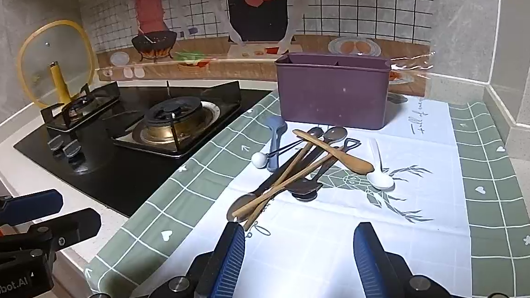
**Need to know the nearer one: the wooden spoon at column 353, row 164 or the purple divided holder.**
The wooden spoon is the nearer one.

**Can I get the width of the purple divided holder in cm?**
My estimate is 18.0 centimeters.

